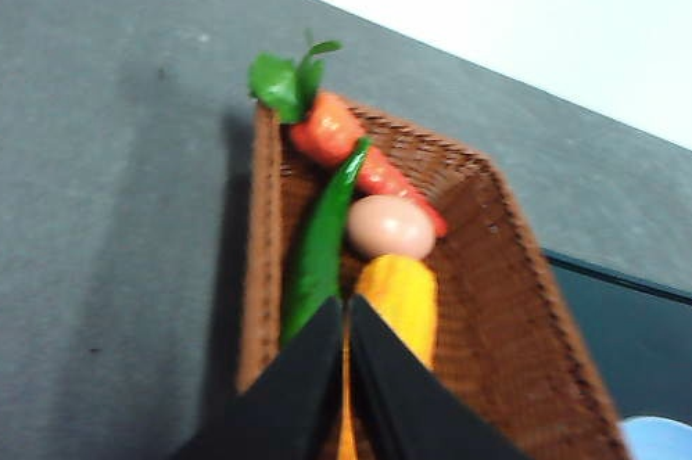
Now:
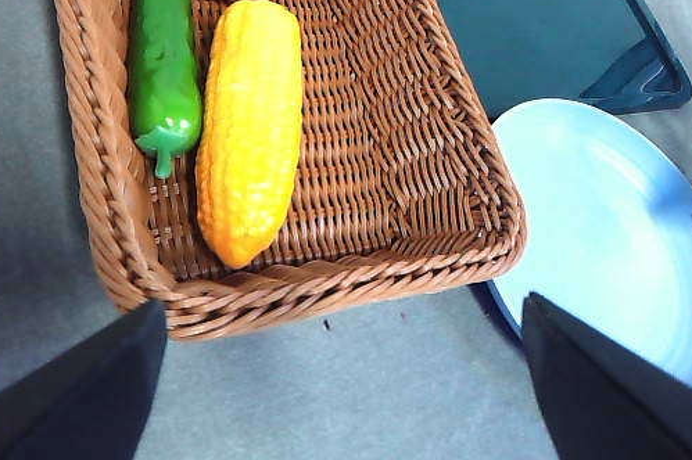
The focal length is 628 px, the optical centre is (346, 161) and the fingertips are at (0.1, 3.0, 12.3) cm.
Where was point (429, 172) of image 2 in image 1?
out of view
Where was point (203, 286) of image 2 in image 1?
out of view
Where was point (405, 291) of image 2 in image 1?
out of view
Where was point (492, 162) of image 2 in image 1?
[622, 456]
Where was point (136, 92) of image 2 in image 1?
[288, 310]
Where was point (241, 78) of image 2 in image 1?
[385, 313]
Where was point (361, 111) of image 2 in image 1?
[480, 387]
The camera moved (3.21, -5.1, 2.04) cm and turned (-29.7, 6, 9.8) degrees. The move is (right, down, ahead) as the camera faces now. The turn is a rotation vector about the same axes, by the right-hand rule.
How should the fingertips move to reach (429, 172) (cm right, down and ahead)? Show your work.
In image 1: out of view, so can't triangulate
Depth ~ 33.6 cm
Right of the camera = (x - centre x) * depth / focal length = (429 - 346) * 33.6 / 628 = 4.4 cm
Down from the camera = (y - centre y) * depth / focal length = (172 - 161) * 33.6 / 628 = 0.6 cm
Offset = (right, down, depth) - fingertips = (4.4, 0.6, 33.6) - (0.1, 3.0, 12.3) = (4.3, -2.4, 21.3) cm
Would closing now pinch that exact spot? no
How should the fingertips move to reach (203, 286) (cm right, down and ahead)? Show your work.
In image 1: out of view, so can't triangulate
Depth ~ 24.0 cm
Right of the camera = (x - centre x) * depth / focal length = (203 - 346) * 24.0 / 628 = -5.5 cm
Down from the camera = (y - centre y) * depth / focal length = (286 - 161) * 24.0 / 628 = 4.8 cm
Offset = (right, down, depth) - fingertips = (-5.5, 4.8, 24.0) - (0.1, 3.0, 12.3) = (-5.6, 1.8, 11.7) cm
Would closing now pinch that exact spot? no
